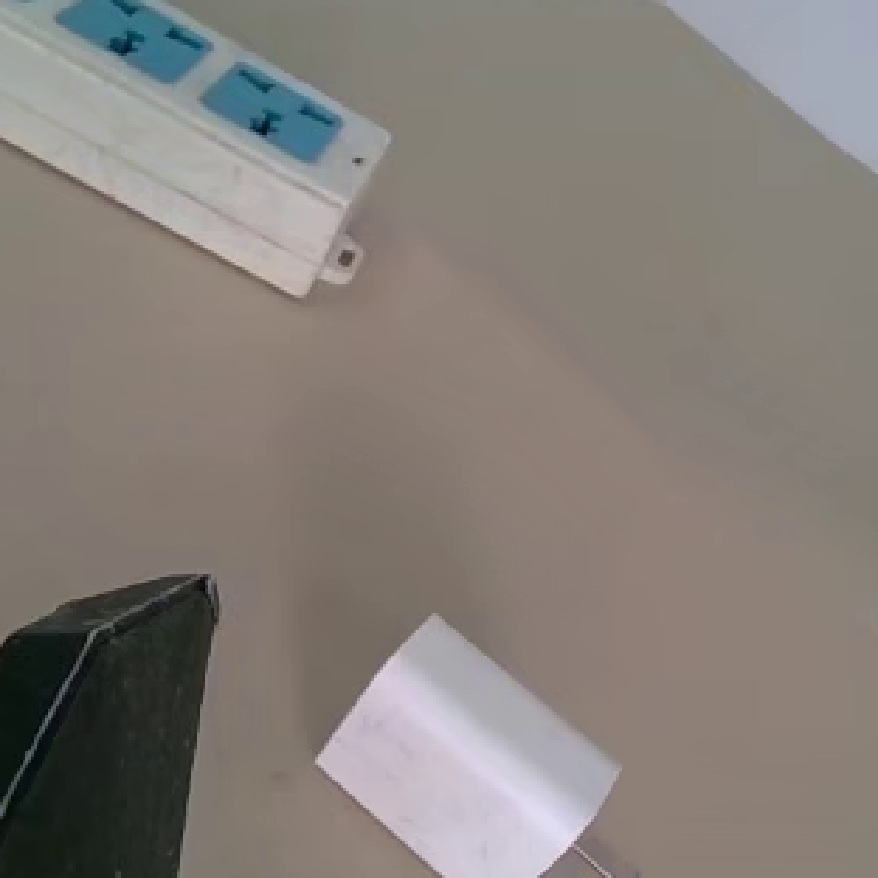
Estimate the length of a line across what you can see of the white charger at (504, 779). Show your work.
Real size ≈ 4.1 cm
Endpoints: (431, 866), (559, 716)
Apparent size = √((559 − 431)² + (866 − 716)²) = 197 px
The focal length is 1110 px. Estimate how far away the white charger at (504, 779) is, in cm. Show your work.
Distance from the camera = focal length × real size / apparent size = 1110 × 4.1 / 197 = 23.1 cm
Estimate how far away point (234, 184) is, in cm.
30.1
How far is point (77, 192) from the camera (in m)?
0.321
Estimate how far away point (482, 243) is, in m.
0.393
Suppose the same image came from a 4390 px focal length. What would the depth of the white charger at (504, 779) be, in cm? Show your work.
Distance from the camera = focal length × real size / apparent size = 4390 × 4.1 / 197 = 91.4 cm
